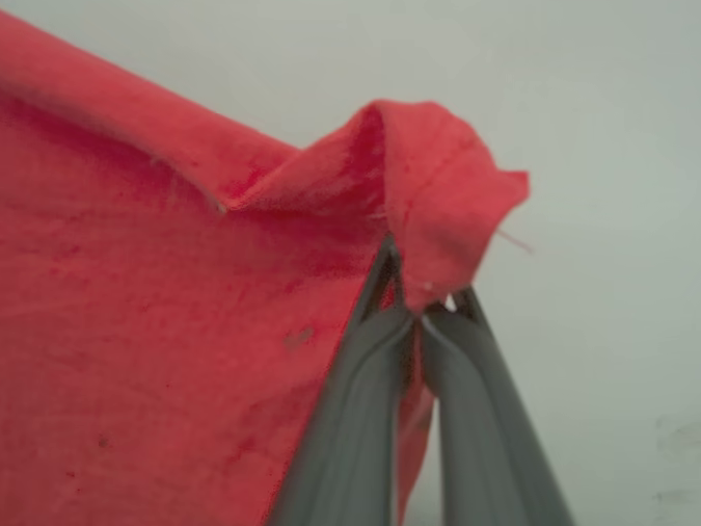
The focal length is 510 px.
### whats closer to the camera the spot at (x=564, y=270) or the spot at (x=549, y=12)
It looks like the spot at (x=549, y=12) is nearer.

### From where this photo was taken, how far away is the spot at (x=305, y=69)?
About 18 inches from the camera.

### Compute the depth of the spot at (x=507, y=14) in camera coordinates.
About 15 inches.

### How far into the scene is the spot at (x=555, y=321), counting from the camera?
It's roughly 19 inches from the lens.

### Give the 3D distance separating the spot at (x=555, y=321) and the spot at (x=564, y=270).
2 inches

